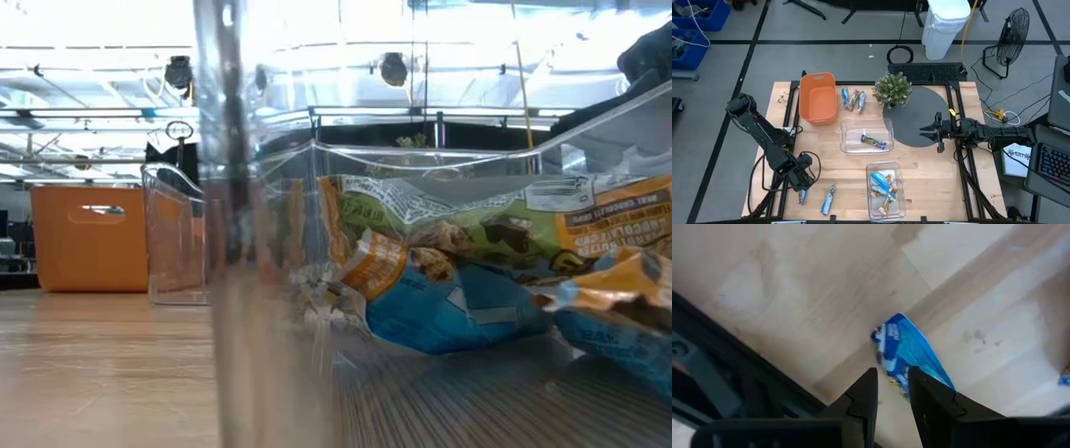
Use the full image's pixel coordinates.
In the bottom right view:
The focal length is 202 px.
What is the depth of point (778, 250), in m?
0.128
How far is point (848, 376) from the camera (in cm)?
17.5
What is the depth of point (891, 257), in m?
0.133
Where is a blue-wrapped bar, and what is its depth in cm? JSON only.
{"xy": [911, 357], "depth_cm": 15.3}
